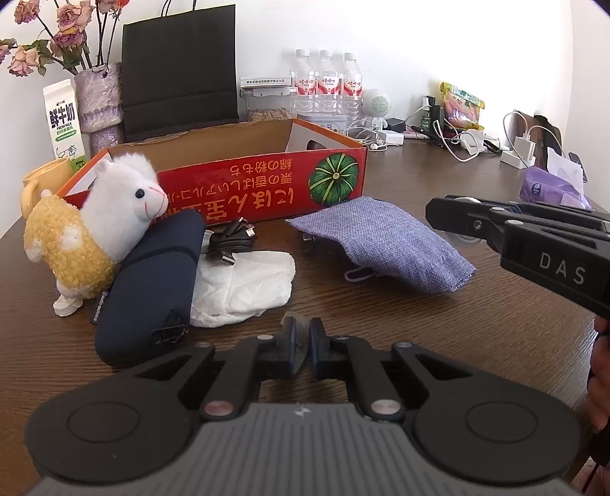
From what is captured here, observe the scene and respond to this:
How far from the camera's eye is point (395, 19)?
56.9 cm

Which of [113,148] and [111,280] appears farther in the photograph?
[113,148]

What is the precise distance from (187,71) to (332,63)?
1.184 feet

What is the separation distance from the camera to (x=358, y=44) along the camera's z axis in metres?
0.601

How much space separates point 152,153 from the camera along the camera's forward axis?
0.396 metres

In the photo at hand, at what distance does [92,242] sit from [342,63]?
0.706m

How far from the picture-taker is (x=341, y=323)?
0.180 meters

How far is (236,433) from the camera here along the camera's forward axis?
49mm

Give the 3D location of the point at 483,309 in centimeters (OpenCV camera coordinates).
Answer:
(14.1, 4.3, 18.7)

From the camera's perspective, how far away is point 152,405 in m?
0.054

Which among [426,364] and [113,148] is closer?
[426,364]

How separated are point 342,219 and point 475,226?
0.384 ft

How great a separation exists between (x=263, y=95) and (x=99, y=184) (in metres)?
0.456

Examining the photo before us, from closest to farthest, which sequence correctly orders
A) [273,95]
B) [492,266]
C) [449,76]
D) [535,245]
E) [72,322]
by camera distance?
[535,245] → [72,322] → [492,266] → [273,95] → [449,76]

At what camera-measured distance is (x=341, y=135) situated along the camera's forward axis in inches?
12.86

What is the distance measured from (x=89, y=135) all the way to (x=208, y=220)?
50.9 cm

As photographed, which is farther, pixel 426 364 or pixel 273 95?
pixel 273 95

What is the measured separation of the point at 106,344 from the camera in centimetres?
12.7

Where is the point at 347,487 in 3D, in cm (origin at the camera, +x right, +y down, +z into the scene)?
(0.7, 3.9, 3.6)

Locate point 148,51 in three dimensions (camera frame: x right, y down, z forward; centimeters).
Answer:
(-32.2, -42.4, 41.2)

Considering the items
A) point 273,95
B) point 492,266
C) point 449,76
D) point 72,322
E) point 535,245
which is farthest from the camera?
point 449,76

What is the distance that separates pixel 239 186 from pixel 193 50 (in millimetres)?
435

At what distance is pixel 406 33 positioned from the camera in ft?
1.967
